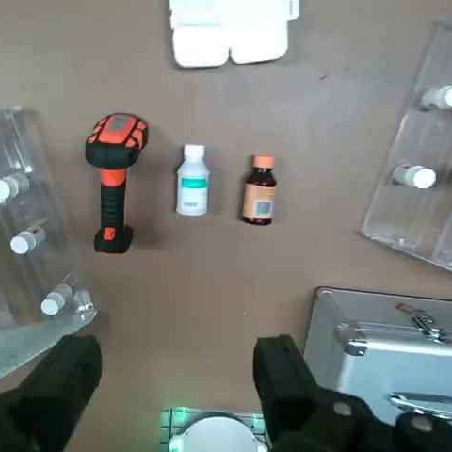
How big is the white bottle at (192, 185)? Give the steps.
True span ≈ 9.8 cm
Edge pixels: (191, 215), (195, 145)
Apparent span = √((195 - 191)² + (215 - 145)²) = 70 px
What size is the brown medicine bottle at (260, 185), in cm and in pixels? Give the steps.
True span ≈ 9.9 cm
Edge pixels: (256, 224), (264, 155)
Apparent span = √((264 - 256)² + (224 - 155)²) = 69 px
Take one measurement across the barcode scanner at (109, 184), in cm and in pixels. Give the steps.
True span ≈ 19.8 cm
Edge pixels: (99, 252), (121, 113)
Apparent span = √((121 - 99)² + (252 - 113)²) = 141 px
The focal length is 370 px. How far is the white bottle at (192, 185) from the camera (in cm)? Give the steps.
Depth = focal length · true span / apparent span = 370 · 9.8 / 70 = 51.8 cm
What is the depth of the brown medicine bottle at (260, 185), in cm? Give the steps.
Depth = focal length · true span / apparent span = 370 · 9.9 / 69 = 53.1 cm
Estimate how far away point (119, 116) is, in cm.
51.8
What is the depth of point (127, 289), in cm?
61.3
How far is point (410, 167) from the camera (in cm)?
51.2
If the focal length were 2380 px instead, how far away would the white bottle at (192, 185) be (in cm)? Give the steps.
Depth = focal length · true span / apparent span = 2380 · 9.8 / 70 = 333.2 cm
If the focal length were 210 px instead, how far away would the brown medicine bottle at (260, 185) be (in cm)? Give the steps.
Depth = focal length · true span / apparent span = 210 · 9.9 / 69 = 30.1 cm
